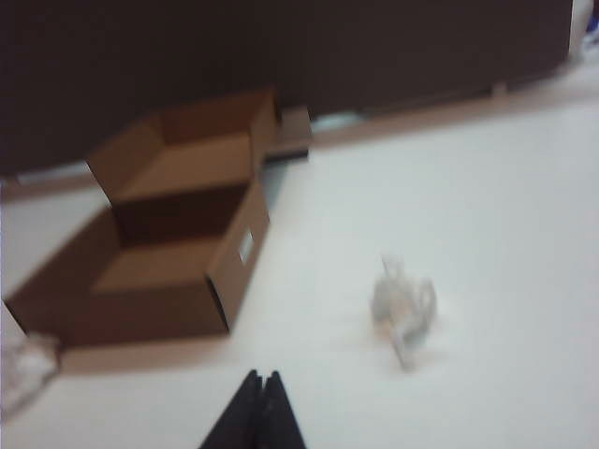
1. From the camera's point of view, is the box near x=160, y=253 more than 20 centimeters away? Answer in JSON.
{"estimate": true}
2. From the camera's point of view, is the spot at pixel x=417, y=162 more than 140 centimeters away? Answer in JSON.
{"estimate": false}
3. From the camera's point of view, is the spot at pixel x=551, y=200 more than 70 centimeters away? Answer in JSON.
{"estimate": false}
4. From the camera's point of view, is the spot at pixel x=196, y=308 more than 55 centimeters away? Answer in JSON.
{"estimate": false}
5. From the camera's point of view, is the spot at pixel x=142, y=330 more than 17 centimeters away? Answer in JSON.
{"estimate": true}
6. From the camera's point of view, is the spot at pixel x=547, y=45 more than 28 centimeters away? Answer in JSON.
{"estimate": true}
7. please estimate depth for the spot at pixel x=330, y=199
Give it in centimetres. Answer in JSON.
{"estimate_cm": 55.0}
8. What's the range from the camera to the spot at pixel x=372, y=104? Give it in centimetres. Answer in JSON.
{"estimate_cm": 74.7}
